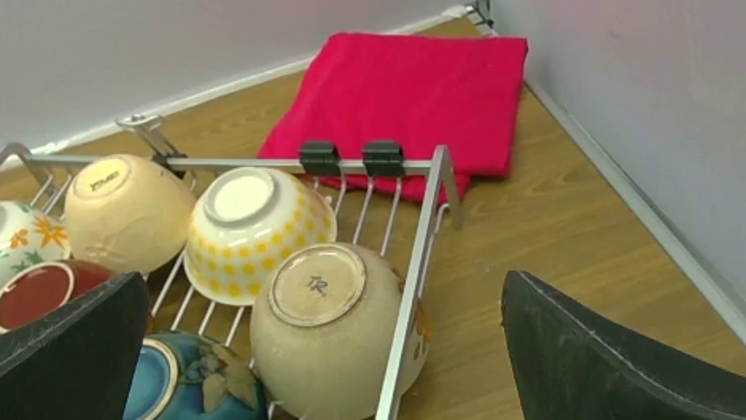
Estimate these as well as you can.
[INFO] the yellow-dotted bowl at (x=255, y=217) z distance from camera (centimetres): 43.5
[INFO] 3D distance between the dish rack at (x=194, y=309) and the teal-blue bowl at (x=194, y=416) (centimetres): 18.7
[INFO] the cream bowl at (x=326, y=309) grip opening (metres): 0.087
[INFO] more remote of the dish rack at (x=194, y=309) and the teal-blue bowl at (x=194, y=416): dish rack
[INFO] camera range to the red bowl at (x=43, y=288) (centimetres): 41.6
